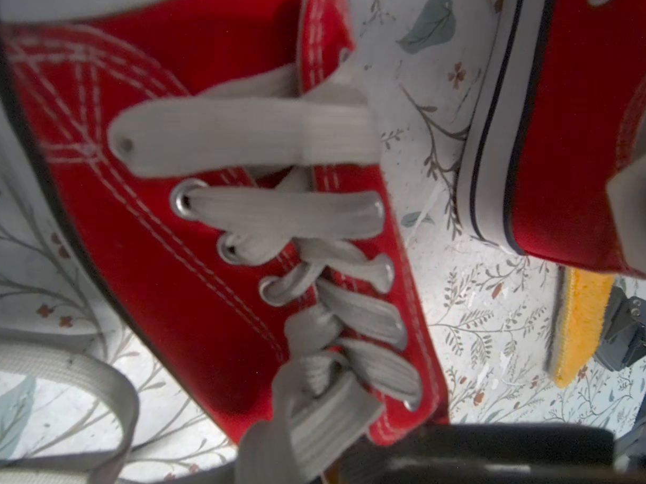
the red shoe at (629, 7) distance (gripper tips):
179 millimeters.
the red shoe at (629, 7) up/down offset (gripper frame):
Up 101 millimeters.
